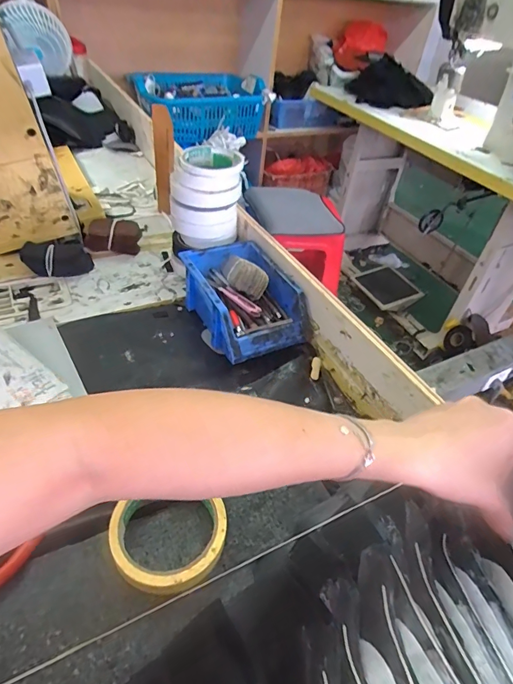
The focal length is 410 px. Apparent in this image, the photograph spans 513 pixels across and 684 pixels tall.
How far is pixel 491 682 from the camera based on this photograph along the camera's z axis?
9.87 inches

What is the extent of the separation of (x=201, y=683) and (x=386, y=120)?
2233 mm

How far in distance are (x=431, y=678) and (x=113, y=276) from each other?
611mm

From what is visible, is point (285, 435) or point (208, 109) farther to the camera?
point (208, 109)

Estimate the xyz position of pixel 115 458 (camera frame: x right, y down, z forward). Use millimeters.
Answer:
(-75, 62, 220)

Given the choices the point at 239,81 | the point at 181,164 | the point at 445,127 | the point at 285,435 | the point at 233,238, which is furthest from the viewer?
the point at 239,81

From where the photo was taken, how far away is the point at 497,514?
30.3 cm

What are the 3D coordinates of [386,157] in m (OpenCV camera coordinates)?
(0.720, -1.023, 2.284)

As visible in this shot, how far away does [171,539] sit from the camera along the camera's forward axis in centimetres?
35.4

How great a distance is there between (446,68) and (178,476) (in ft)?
6.637

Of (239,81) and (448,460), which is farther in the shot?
(239,81)

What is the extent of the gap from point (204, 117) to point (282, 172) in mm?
603

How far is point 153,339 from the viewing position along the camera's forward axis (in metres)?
0.564

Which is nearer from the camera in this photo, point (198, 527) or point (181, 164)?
point (198, 527)

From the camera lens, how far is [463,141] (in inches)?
70.73

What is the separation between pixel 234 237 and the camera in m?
0.673

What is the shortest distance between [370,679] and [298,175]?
7.833ft

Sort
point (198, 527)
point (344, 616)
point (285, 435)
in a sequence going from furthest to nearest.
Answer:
point (198, 527), point (344, 616), point (285, 435)

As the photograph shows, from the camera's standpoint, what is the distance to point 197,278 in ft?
1.823

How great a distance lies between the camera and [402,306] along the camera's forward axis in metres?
2.105

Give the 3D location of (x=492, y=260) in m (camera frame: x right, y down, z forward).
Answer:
(0.884, -0.306, 1.550)

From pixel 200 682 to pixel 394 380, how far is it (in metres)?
0.312

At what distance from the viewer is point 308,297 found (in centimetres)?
54.6
